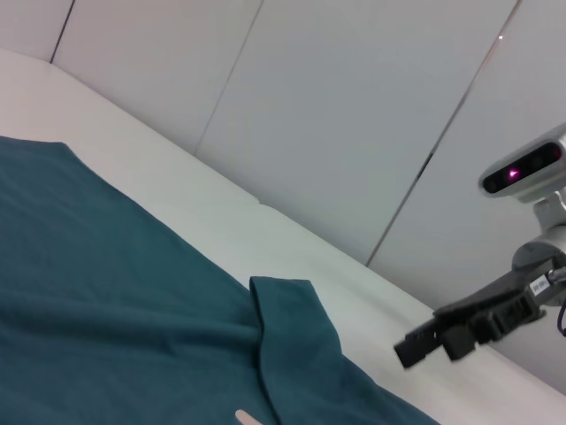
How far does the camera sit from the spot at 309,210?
91.6 centimeters.
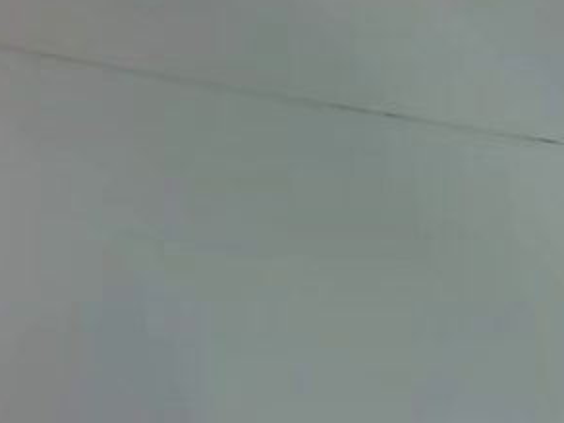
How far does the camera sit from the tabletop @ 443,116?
58.4 centimeters.
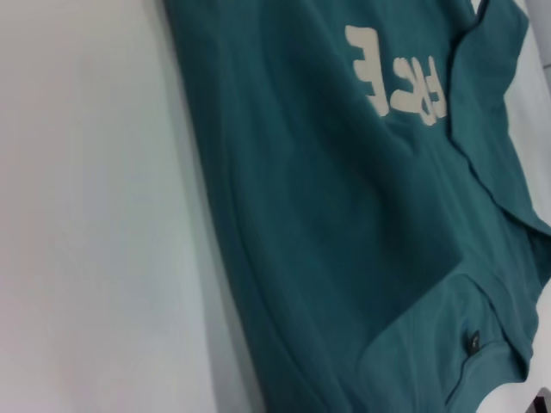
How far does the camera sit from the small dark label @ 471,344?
33.3 centimeters.
